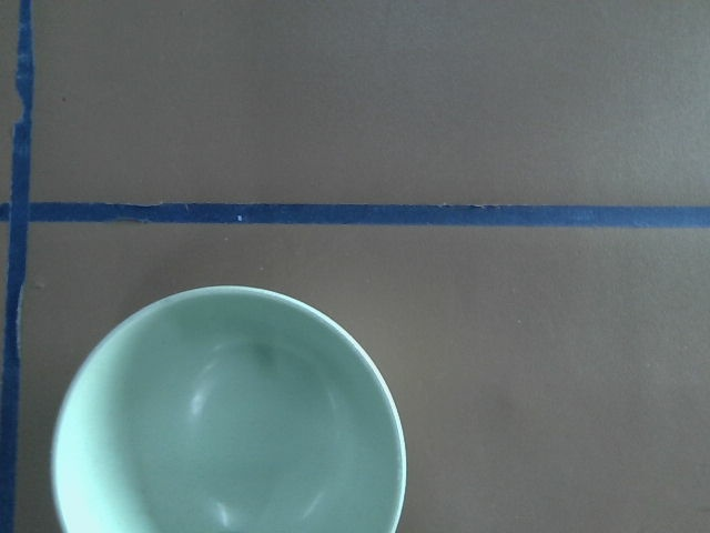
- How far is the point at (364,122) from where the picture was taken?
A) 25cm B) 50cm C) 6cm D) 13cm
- A
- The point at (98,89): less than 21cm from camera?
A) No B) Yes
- A
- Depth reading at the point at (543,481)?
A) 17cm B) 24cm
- B
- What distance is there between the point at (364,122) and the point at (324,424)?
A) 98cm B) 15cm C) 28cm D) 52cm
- B
